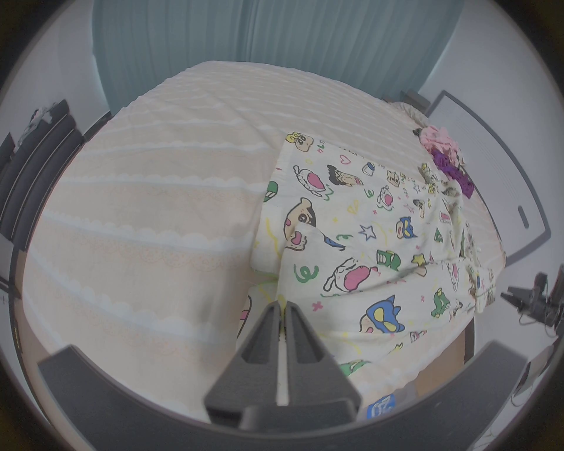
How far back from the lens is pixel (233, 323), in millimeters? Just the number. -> 108
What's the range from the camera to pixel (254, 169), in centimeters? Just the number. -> 19.3
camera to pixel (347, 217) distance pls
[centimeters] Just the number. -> 18.4
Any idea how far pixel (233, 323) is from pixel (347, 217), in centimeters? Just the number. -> 16.9
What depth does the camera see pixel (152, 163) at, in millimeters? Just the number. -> 169
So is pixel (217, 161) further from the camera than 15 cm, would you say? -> yes
